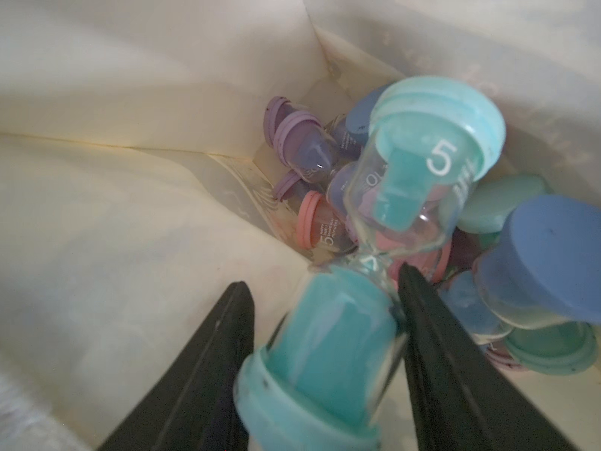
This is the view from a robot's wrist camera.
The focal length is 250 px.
the point at x=243, y=329 depth value: 9 cm
the point at x=204, y=360 depth value: 6 cm
the point at x=202, y=400 depth value: 6 cm
the point at x=242, y=283 depth value: 9 cm
the point at x=447, y=119 depth value: 8 cm
the point at x=382, y=387 depth value: 7 cm
camera depth of the point at x=209, y=351: 7 cm
line length the point at x=242, y=283 to the point at x=204, y=360: 3 cm
